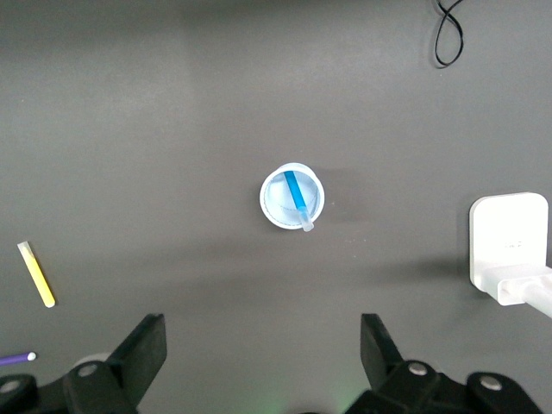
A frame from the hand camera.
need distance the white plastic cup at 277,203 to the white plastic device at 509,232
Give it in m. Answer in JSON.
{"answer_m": 0.391}
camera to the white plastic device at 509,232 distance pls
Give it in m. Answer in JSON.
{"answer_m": 0.552}
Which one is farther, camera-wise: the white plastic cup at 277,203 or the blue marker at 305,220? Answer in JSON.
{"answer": "white plastic cup"}
